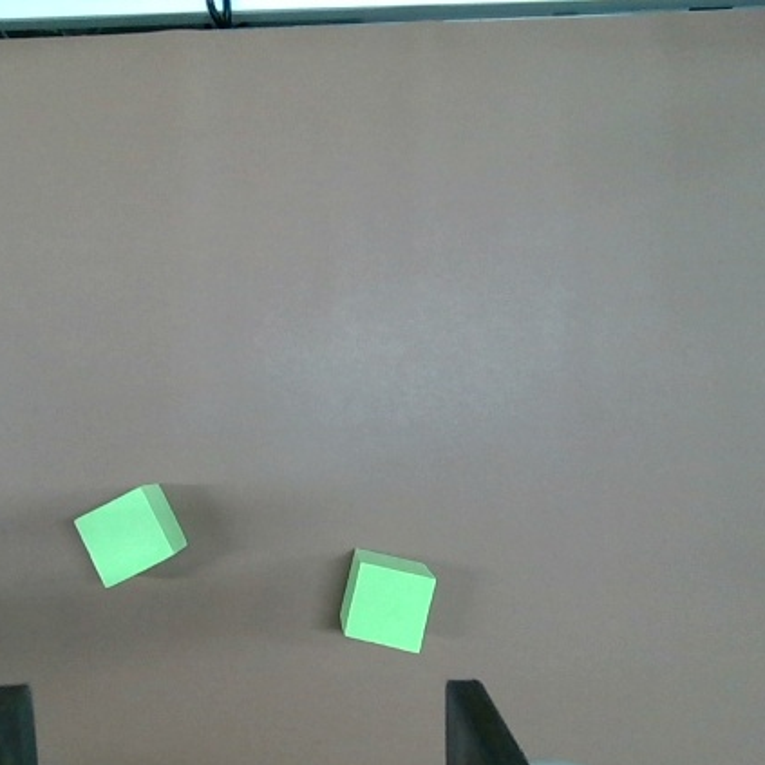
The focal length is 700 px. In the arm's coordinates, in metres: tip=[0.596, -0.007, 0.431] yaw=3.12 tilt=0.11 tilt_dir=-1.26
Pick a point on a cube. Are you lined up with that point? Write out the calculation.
Cube: at (389, 588)
Spot straight below the gripper: (290, 503)
Error right in the picture: about 0.077 m
Error up in the picture: about -0.062 m
Picture right, in the arm's axes = (cos(yaw), sin(yaw)) = (cos(3.12), sin(3.12)) = (-1.000, 0.022)
Picture up, in the arm's axes = (-sin(yaw), cos(yaw)) = (-0.022, -1.000)
Move = error right * picture right + error up * picture up = 0.077 * (-1.000, 0.022) + (-0.062) * (-0.022, -1.000) = (-0.076, 0.064) m
Goal = tip + move = (0.596, -0.007) + (-0.076, 0.064) = (0.520, 0.057) m
Length of the move = sqrt((-0.076)^2 + 0.064^2) = 0.099 m
Lined up (within 0.02 m)? 0.099 >= 0.02, so no
